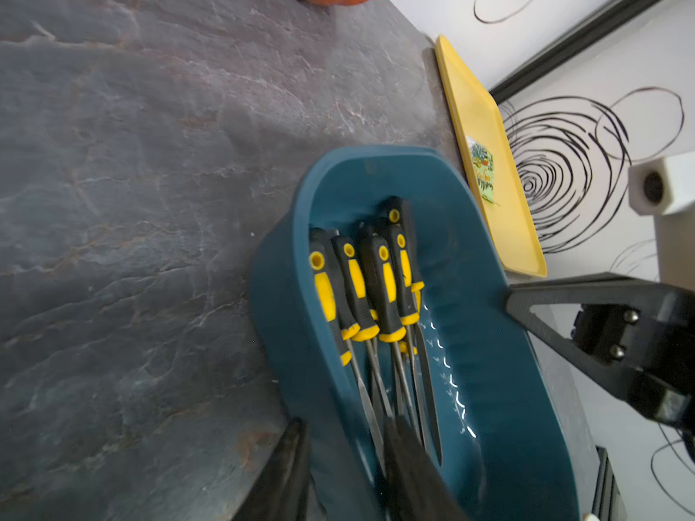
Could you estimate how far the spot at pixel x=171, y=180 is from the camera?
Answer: I'd estimate 13.3 cm.
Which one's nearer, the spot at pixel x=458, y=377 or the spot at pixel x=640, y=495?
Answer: The spot at pixel x=458, y=377, it seems.
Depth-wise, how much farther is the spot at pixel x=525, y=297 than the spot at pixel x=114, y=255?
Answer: Estimated 8.1 cm.
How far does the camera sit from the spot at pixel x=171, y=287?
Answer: I'd say 12.1 cm.
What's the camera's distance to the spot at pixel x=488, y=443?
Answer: It's roughly 20.3 cm from the lens.
